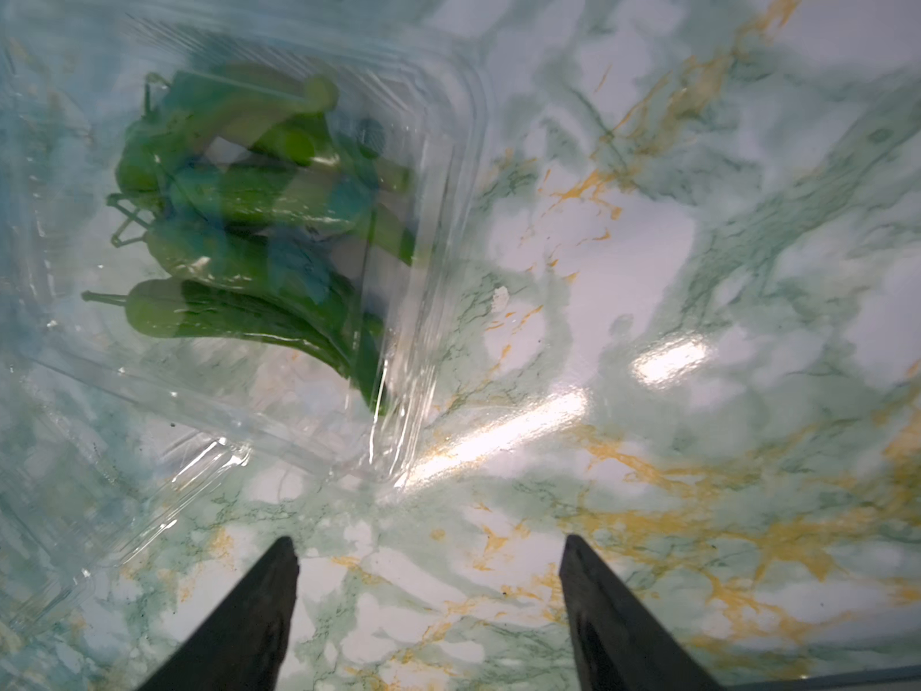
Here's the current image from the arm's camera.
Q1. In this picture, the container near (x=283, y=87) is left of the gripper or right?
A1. Left.

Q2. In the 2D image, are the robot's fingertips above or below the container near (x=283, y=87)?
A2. Below.

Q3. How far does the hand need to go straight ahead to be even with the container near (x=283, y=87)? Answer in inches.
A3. 4.5 in.

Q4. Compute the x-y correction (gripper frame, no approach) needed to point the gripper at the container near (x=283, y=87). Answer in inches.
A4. 2.1 in left and 4.0 in up.

